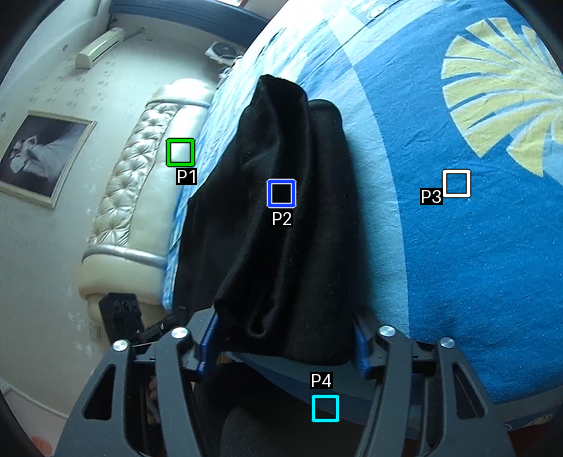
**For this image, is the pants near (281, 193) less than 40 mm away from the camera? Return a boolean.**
false

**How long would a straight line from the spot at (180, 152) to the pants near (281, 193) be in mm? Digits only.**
1422

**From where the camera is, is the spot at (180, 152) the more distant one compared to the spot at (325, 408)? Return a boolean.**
true

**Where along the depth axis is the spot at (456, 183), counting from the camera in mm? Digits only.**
70

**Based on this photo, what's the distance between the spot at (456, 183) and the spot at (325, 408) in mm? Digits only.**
142

